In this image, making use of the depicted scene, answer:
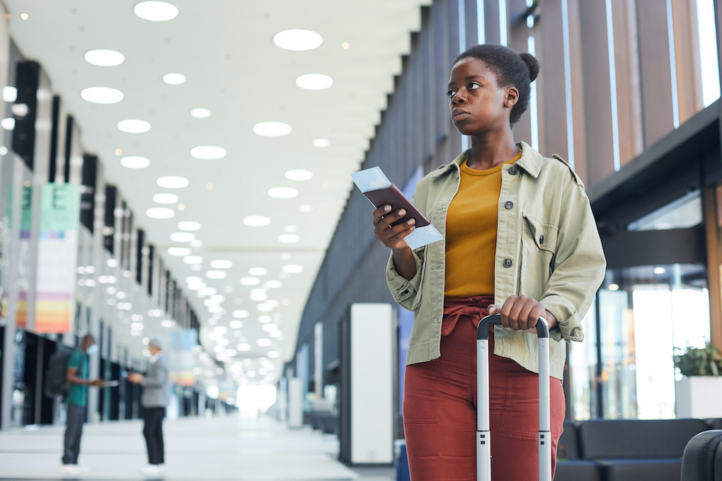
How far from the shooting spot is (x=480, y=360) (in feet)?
6.30

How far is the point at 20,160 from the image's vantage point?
15.0m

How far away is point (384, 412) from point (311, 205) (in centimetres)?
1522

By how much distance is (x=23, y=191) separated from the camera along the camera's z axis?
1524 cm

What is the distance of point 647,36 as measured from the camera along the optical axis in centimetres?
715

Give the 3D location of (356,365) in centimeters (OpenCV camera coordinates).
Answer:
(-6, 161, 1024)

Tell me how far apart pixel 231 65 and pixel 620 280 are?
8.77 metres

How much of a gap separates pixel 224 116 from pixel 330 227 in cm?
1089

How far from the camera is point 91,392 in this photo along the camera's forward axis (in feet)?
75.9

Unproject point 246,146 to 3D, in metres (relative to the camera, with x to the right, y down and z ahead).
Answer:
(-2.81, -2.30, 19.53)

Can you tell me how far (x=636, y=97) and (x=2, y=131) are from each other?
1026cm

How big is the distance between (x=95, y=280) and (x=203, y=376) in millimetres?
38606

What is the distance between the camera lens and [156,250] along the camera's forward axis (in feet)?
107

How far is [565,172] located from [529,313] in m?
0.53

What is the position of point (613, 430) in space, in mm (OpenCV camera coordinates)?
(1879, 1416, 5922)

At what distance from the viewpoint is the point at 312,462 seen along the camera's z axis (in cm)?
1140

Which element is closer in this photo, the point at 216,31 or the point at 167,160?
the point at 216,31

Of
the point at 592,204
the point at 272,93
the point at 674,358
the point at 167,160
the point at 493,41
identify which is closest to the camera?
the point at 674,358

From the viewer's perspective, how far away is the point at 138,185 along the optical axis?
23562 millimetres

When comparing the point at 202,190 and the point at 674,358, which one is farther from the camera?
the point at 202,190

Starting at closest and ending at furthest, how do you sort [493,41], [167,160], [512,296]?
[512,296]
[493,41]
[167,160]

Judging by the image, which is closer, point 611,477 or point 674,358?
point 611,477

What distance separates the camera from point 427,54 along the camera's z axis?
13.4m
